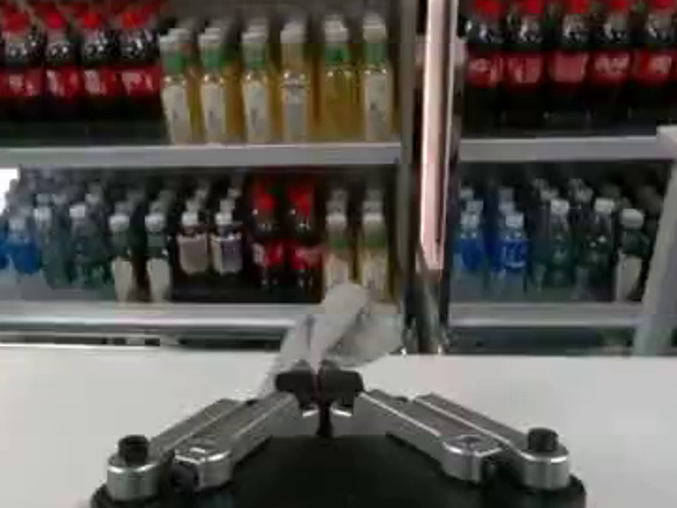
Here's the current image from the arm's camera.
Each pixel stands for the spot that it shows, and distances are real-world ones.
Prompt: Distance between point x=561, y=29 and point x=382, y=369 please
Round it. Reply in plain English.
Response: approx 0.86 metres

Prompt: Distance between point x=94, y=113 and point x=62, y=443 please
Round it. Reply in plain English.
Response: approx 0.91 metres

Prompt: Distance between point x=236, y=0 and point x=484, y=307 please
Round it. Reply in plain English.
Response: approx 0.84 metres

